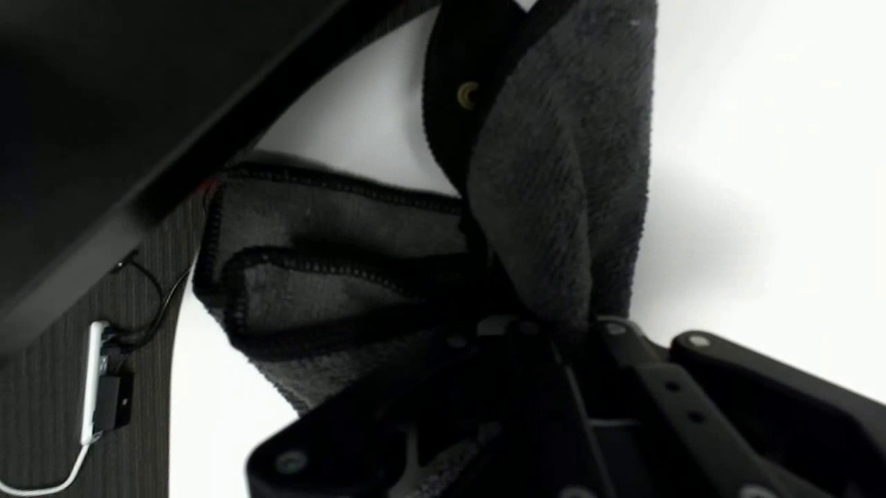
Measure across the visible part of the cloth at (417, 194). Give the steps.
True span ≈ 14.3 cm
Edges: (201, 251), (649, 135)
Span in the image = sqrt((649 - 201)^2 + (251 - 135)^2) = 463 px
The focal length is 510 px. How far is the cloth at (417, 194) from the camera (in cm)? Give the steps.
Distance = focal length * true span / span in the image = 510 * 14.3 / 463 = 15.8 cm
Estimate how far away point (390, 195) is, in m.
0.177
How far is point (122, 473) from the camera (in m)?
0.996
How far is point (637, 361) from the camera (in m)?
0.109
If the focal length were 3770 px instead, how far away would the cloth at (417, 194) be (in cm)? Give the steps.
Distance = focal length * true span / span in the image = 3770 * 14.3 / 463 = 116.4 cm
